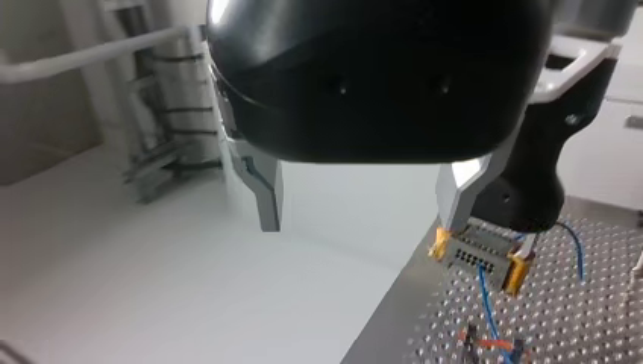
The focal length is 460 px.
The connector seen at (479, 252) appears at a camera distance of 1.0 ft.
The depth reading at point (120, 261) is 5.6 ft.
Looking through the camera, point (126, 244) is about 5.9 ft away.
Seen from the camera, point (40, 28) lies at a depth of 6.8 ft.
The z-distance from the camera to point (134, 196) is 6.9 ft.
